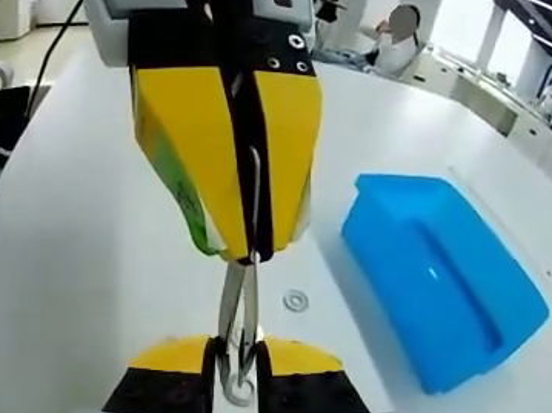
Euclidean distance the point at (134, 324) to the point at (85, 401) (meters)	0.053
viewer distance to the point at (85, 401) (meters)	0.114
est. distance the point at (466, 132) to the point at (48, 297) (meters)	0.839
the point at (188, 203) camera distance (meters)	0.074
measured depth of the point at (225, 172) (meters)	0.072
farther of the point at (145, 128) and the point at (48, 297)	point at (48, 297)
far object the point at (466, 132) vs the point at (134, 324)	point at (466, 132)
